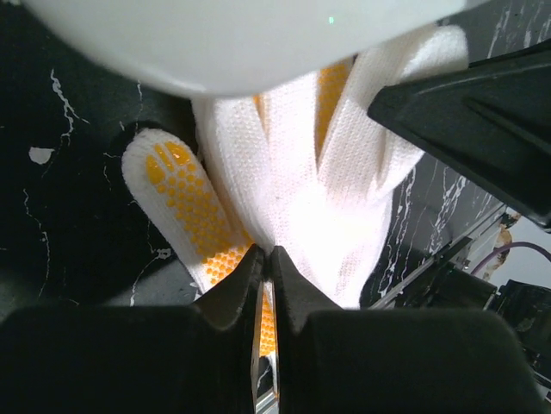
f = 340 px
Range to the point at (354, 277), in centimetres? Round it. 20 centimetres.
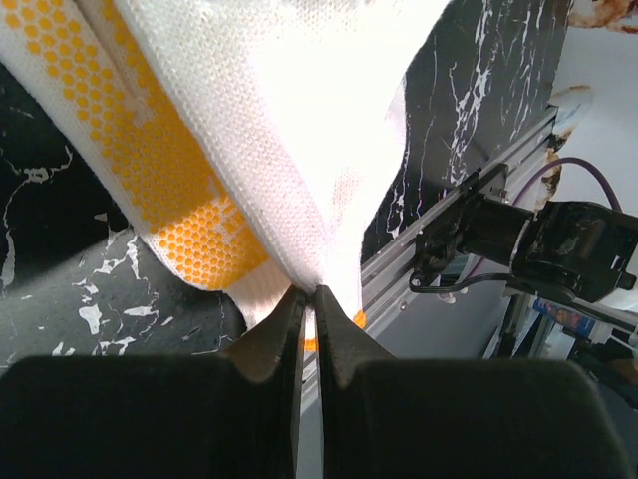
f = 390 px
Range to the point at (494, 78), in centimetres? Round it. 37 centimetres.
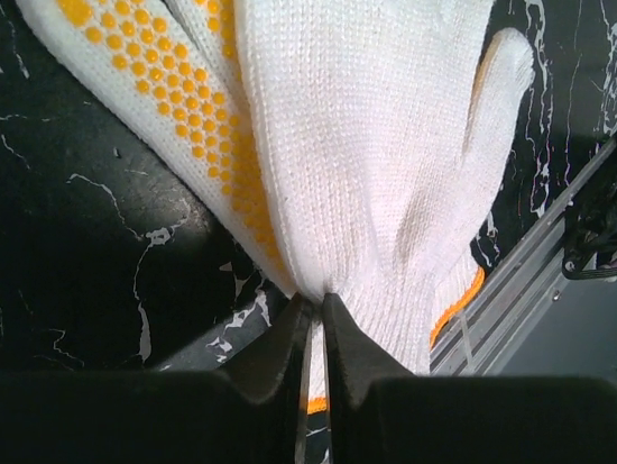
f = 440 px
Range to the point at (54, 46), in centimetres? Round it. 10 centimetres.
